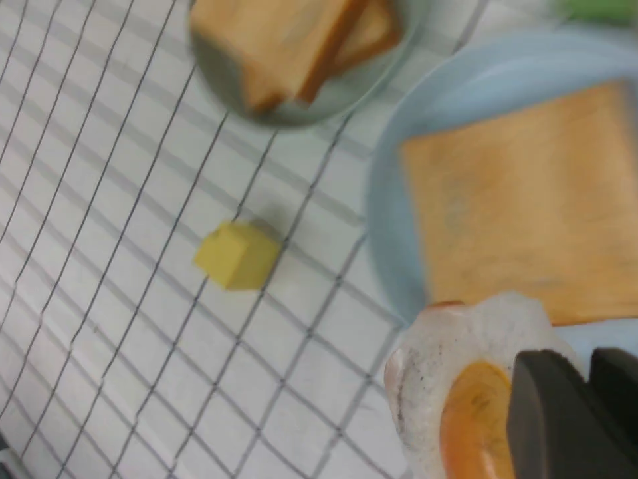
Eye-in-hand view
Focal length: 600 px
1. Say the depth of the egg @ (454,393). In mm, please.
Roughly 147 mm from the viewpoint.
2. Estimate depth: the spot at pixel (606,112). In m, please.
About 0.285 m.
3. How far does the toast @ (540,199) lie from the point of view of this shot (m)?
Depth: 0.291 m.
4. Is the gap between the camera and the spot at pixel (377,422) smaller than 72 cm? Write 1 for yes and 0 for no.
1
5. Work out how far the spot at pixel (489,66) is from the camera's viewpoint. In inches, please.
Somewhere near 13.1 in.
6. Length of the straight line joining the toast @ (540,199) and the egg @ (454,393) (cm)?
~17.2 cm
